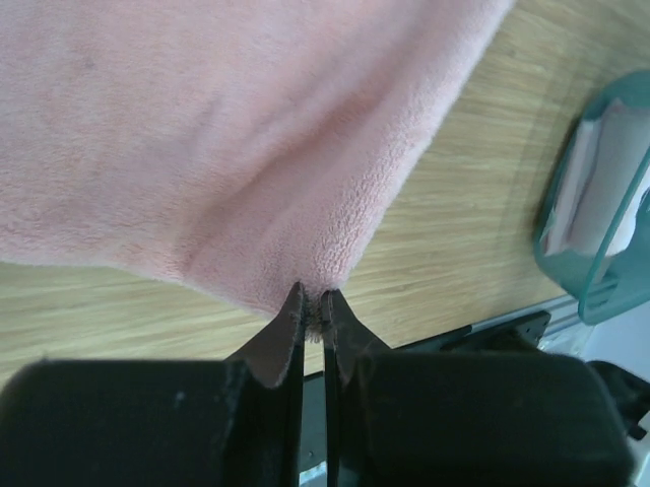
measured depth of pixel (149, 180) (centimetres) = 17.4
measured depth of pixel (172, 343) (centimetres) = 22.4
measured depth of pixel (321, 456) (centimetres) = 34.6
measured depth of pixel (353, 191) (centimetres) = 14.5
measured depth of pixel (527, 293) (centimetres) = 45.3
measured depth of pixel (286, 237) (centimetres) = 15.2
